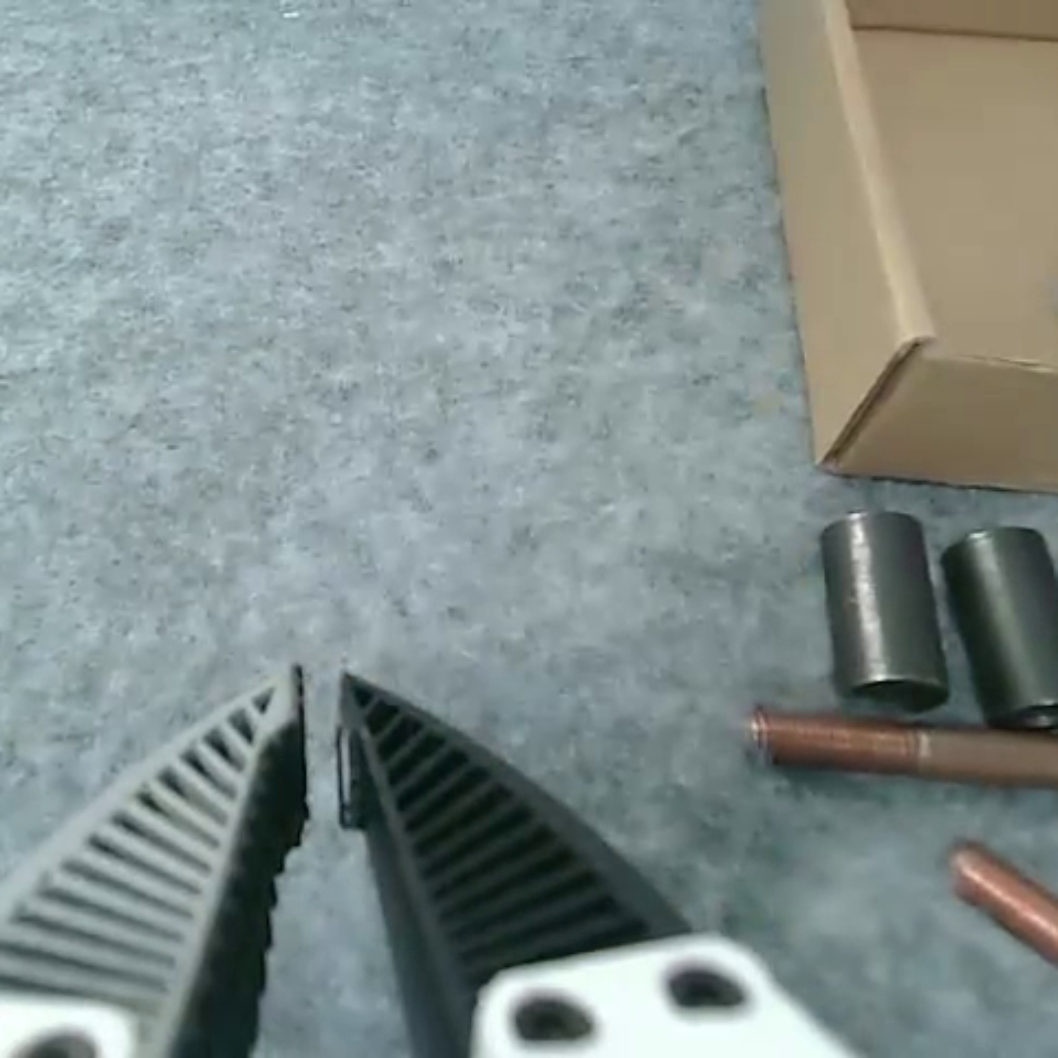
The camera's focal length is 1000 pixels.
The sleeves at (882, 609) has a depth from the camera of 17 cm.
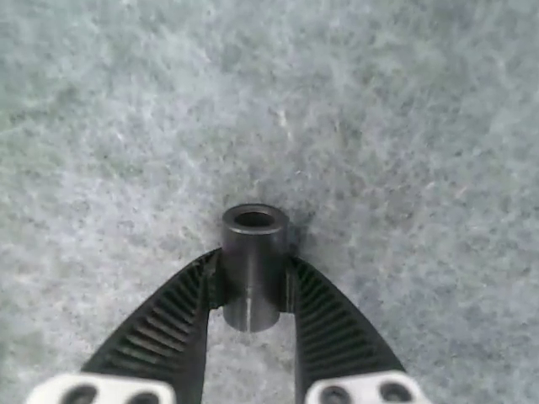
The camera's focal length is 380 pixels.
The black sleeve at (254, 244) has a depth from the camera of 10 cm.
